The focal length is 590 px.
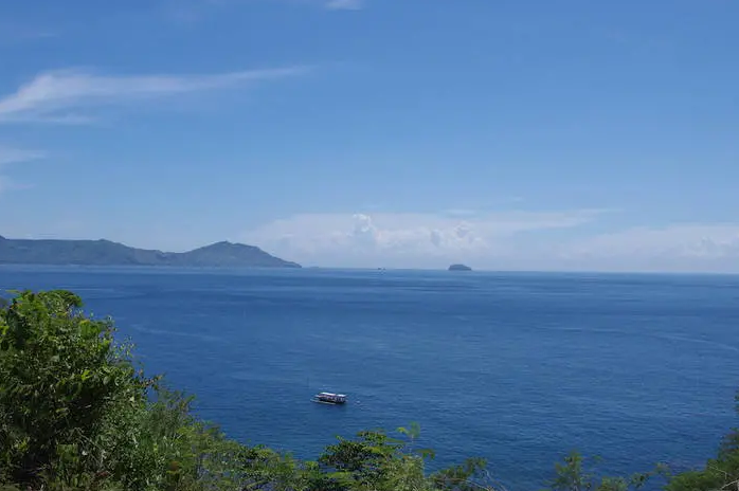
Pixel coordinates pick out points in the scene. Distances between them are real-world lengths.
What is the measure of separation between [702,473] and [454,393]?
26.8 meters

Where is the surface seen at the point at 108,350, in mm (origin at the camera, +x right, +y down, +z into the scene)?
(-3973, 1605, 8845)

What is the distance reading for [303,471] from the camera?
2215cm

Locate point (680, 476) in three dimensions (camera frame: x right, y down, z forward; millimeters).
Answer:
(13310, 9944, 25718)

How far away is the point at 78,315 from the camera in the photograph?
933cm

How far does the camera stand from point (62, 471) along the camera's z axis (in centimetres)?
826

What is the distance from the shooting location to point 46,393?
325 inches

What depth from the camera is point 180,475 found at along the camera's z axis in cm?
1003

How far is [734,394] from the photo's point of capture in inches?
2081

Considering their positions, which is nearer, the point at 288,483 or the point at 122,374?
the point at 122,374

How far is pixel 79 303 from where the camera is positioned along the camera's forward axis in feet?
31.6

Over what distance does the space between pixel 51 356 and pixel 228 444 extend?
12723mm

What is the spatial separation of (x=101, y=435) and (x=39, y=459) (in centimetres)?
131

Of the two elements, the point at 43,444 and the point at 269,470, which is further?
the point at 269,470

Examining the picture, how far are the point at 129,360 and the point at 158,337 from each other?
71467 millimetres

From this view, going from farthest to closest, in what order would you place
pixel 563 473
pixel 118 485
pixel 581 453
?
pixel 581 453 → pixel 563 473 → pixel 118 485

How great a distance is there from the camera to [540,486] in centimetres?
3161

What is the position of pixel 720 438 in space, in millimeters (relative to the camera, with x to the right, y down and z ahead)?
(24131, 13335, 41401)

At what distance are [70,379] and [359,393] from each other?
45.1 meters

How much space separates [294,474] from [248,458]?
4206 mm

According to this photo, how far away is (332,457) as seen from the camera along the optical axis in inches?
1008

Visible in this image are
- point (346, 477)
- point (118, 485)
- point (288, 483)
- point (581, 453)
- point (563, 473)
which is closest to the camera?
point (118, 485)

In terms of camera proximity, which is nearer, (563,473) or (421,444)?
(563,473)
